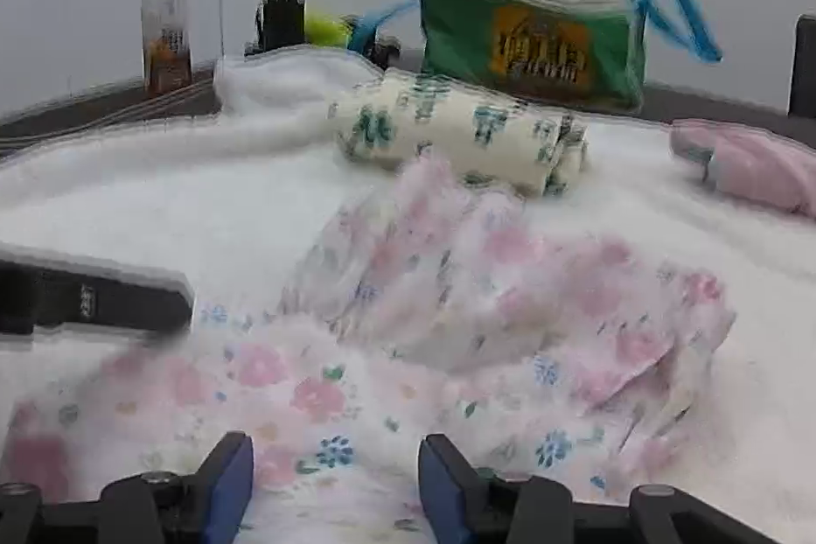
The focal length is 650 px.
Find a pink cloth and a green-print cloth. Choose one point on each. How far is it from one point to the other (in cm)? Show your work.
Pink cloth: at (743, 163), depth: about 39.7 cm
Green-print cloth: at (394, 119), depth: about 43.4 cm
Gap in the image plane: about 25.5 cm
Depth gap = 43.4 - 39.7 = 3.7 cm
Distance = sqrt(gap in the image plane^2 + depth gap^2) = sqrt(25.5^2 + 3.7^2) = 25.8 cm
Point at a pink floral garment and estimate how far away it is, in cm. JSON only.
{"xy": [428, 312], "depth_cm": 21.9}
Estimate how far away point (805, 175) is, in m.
0.380
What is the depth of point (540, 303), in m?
0.217
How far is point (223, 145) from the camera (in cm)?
48.1
